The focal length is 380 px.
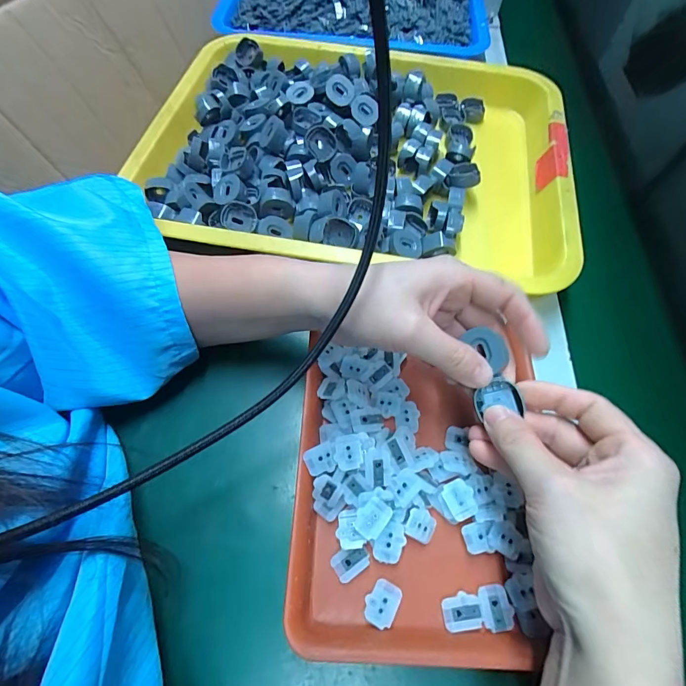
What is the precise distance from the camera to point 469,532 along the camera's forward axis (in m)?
0.227

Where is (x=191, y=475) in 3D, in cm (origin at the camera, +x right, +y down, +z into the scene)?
(-9.8, 8.6, 24.9)

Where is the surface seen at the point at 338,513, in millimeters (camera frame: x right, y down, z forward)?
(-3, 103, 233)

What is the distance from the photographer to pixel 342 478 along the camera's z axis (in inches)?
9.19

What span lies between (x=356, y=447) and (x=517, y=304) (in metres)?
0.125

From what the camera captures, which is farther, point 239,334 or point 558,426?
point 239,334

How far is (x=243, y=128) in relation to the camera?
373mm

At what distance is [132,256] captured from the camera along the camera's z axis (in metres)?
0.237

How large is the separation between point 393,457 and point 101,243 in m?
0.221

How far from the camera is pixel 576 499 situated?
157 millimetres

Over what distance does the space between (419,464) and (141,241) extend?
9.00 inches

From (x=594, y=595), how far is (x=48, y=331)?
30.1 centimetres

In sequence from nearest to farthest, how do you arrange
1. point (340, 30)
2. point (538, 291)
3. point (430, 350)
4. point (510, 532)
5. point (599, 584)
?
1. point (599, 584)
2. point (430, 350)
3. point (510, 532)
4. point (538, 291)
5. point (340, 30)

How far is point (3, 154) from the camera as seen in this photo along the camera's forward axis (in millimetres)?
334

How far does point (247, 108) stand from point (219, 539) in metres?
0.387

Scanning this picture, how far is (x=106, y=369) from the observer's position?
0.243 metres

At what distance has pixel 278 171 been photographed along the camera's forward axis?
0.339 m

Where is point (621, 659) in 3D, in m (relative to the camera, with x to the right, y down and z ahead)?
(0.098, 0.111, 0.135)

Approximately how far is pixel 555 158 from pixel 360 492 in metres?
0.340

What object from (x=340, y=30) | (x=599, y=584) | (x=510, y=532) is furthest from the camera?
(x=340, y=30)

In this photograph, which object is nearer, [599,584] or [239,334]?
[599,584]

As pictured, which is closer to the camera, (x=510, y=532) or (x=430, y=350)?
(x=430, y=350)

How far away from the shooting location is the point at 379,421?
0.256 metres
